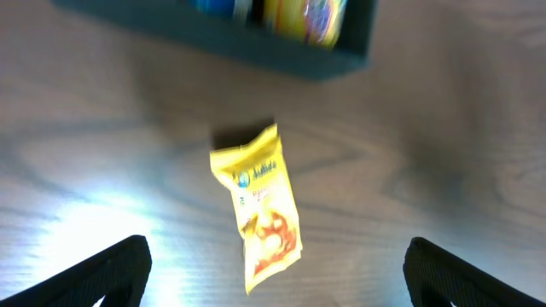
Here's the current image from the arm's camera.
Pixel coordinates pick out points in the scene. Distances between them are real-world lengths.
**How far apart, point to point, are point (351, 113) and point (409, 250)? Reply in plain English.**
The real-world distance between point (351, 113) and point (409, 250) is approximately 20.0 cm.

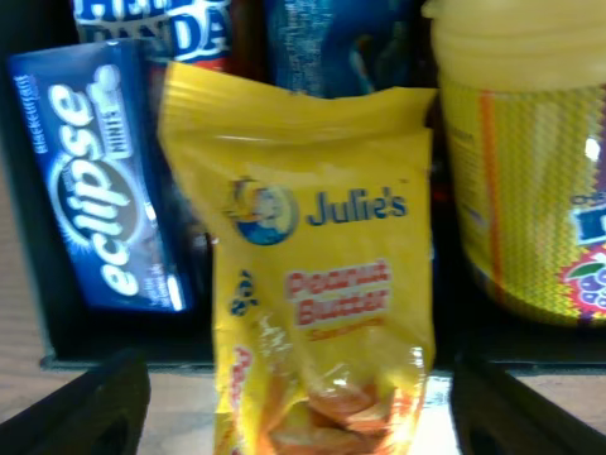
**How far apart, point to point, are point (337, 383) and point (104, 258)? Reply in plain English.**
The real-world distance between point (337, 383) and point (104, 258) is approximately 7.6 cm.

